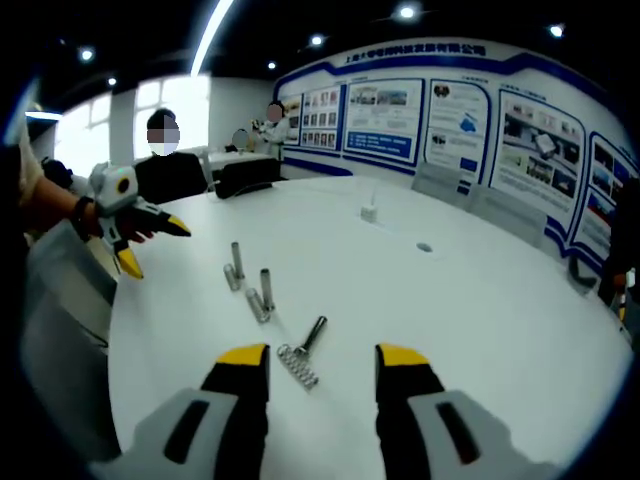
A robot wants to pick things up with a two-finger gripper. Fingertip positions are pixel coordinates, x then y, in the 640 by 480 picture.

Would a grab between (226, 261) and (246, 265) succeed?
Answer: Yes

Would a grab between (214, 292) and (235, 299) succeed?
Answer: No

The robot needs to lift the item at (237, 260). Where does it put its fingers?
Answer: [[225, 260], [246, 266]]

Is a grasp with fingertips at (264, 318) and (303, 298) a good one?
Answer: No

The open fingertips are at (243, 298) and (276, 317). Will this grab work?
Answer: No

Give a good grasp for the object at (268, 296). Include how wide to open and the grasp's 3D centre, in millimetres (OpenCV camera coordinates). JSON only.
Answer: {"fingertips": [[241, 297], [279, 277]], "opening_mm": 59, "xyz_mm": [-76, 49, 248]}

